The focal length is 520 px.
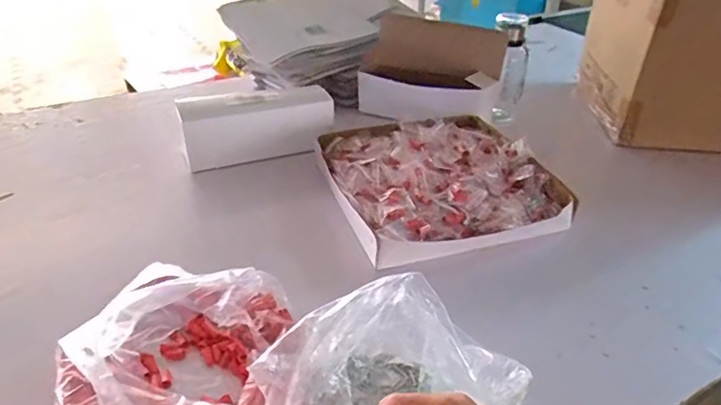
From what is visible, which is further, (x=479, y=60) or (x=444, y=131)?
(x=479, y=60)

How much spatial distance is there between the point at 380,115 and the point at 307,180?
0.28 meters

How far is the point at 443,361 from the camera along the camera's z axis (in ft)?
1.92

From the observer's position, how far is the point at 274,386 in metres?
0.49

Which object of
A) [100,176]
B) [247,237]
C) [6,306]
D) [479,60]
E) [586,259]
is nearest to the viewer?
[6,306]

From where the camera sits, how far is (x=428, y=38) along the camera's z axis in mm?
1194

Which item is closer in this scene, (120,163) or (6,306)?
(6,306)

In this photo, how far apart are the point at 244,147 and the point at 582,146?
908 millimetres

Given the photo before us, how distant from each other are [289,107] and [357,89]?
24.1 cm

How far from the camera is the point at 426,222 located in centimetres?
77.2

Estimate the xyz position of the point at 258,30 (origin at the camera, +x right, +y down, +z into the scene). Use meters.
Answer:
(-0.244, -0.410, 1.247)

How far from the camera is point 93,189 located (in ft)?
3.23

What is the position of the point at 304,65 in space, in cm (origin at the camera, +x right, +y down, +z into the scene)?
(-13.0, -31.5, 120.5)

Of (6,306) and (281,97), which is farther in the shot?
(281,97)

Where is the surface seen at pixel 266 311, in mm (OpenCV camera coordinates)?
(-117, 134, 647)

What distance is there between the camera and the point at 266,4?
1.27m

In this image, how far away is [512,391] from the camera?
55.7 centimetres

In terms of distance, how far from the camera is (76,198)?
954mm

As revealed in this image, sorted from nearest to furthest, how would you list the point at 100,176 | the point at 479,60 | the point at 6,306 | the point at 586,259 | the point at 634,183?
the point at 6,306 < the point at 100,176 < the point at 479,60 < the point at 634,183 < the point at 586,259

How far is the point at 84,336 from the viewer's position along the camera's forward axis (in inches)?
21.08

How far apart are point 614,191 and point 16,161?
1.50 m

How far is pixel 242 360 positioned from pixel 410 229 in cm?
29.9

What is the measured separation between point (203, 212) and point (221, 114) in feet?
0.63
